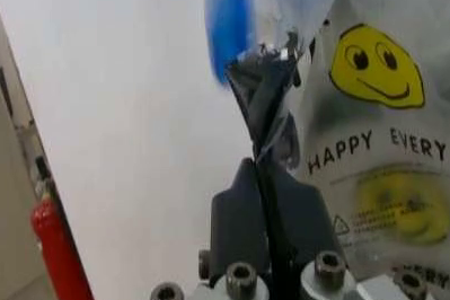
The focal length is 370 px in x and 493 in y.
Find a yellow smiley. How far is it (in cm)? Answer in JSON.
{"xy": [372, 70], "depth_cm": 35.9}
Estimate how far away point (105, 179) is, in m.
0.750
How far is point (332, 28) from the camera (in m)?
0.371
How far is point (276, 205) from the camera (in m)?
0.113
